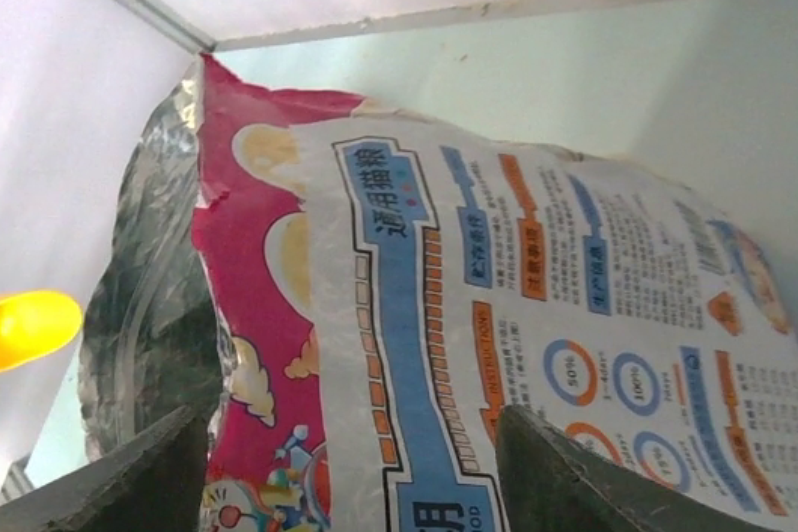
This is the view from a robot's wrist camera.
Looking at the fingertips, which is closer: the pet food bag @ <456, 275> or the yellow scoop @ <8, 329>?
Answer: It's the pet food bag that's closer.
